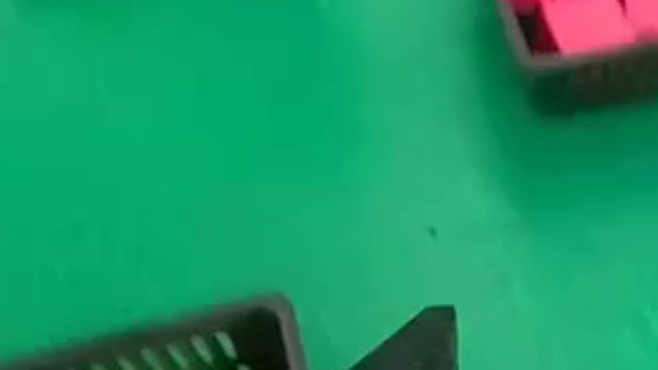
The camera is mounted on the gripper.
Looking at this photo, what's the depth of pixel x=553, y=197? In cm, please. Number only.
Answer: 27.8
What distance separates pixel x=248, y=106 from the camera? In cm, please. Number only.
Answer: 31.6
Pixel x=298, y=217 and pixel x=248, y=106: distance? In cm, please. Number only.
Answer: 5.3
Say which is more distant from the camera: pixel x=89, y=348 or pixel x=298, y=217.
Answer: pixel x=298, y=217
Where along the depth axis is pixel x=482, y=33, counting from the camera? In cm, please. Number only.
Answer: 31.7
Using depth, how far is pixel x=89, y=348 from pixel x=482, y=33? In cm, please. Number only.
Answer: 18.3
